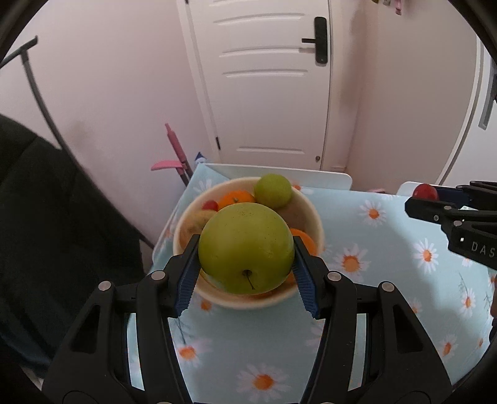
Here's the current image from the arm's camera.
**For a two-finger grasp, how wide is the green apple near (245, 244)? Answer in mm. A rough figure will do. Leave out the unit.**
51

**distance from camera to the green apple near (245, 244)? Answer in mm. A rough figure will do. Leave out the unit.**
87

